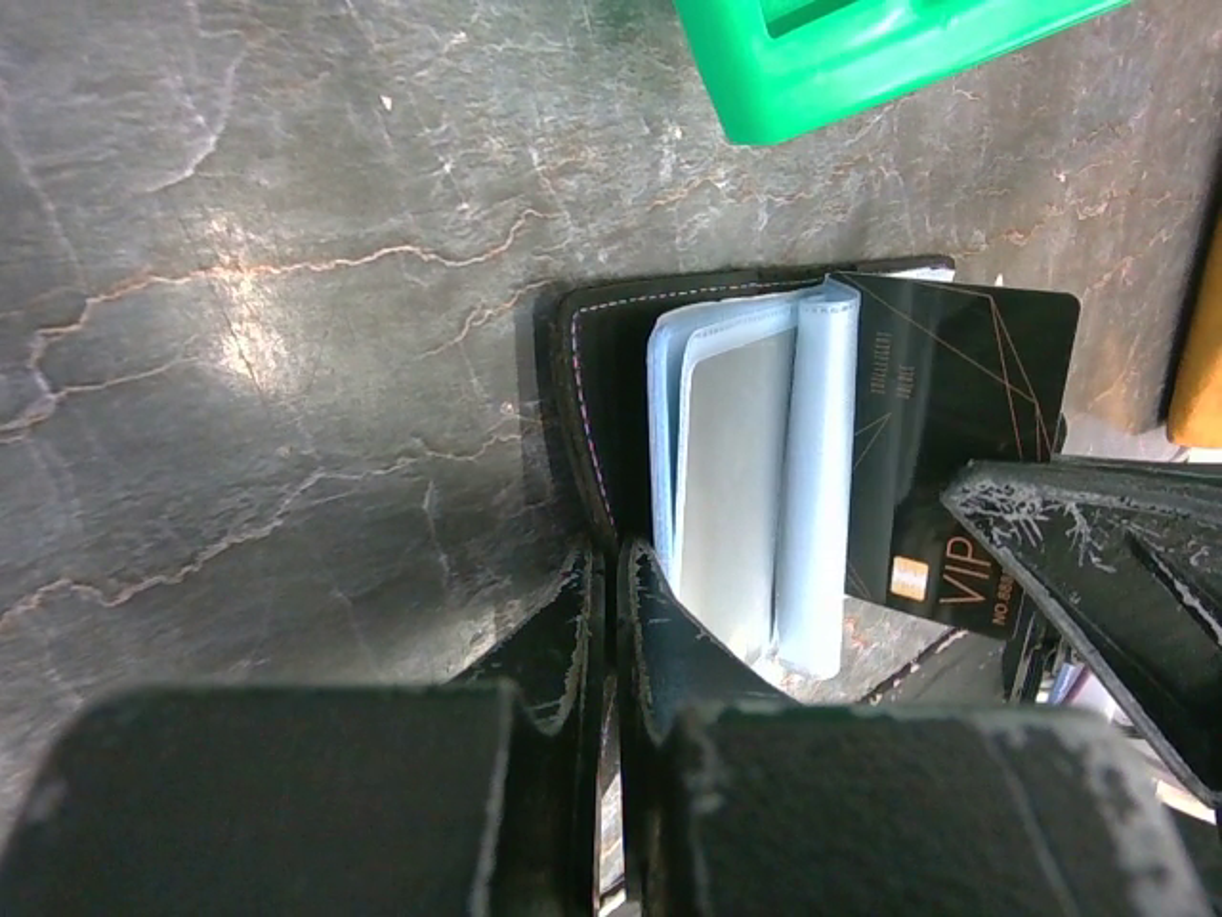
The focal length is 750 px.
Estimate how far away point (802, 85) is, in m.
0.103
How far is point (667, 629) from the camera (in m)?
0.097
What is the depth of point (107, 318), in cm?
8.6
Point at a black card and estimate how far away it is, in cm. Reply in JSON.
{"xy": [961, 363], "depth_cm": 16.4}
